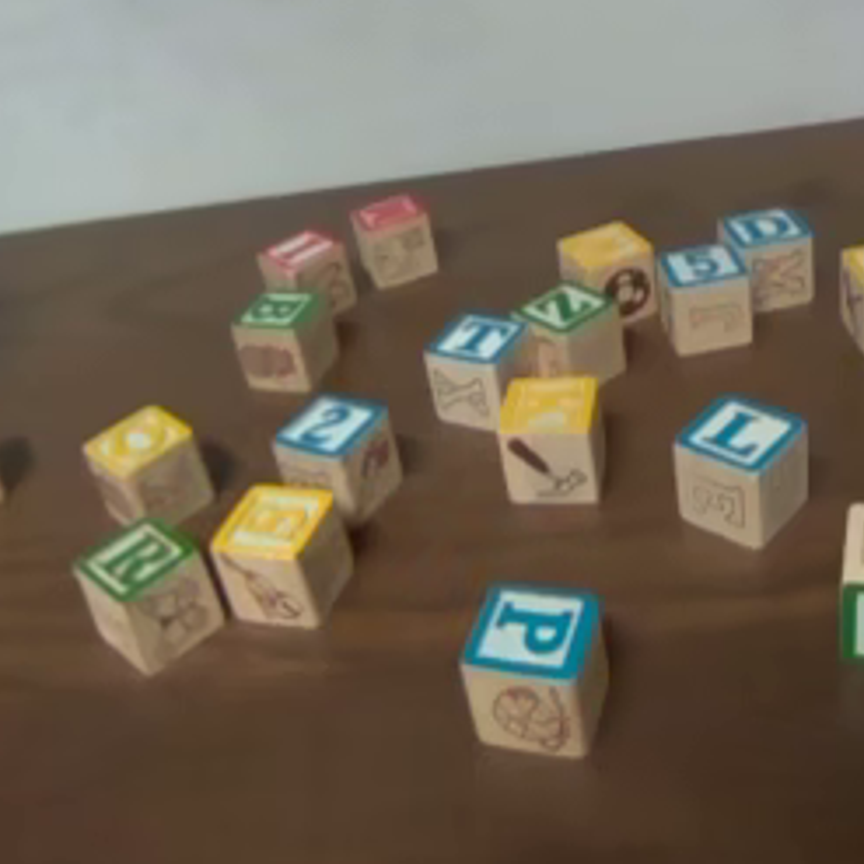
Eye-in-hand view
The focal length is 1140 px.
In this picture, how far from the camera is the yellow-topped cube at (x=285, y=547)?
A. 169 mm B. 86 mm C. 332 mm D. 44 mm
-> C
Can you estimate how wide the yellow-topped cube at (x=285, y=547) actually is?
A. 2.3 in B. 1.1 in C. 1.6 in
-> C
